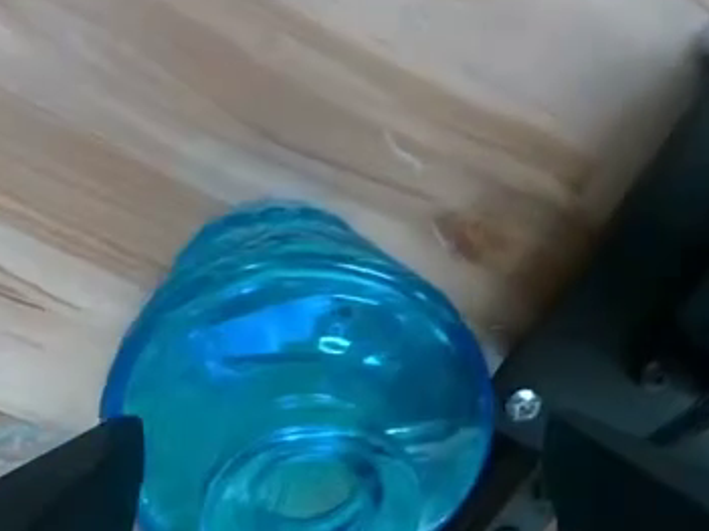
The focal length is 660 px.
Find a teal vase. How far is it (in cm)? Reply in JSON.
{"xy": [299, 431], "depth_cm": 11.2}
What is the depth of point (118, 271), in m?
0.183
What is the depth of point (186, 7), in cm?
15.7
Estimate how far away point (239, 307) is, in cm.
11.3
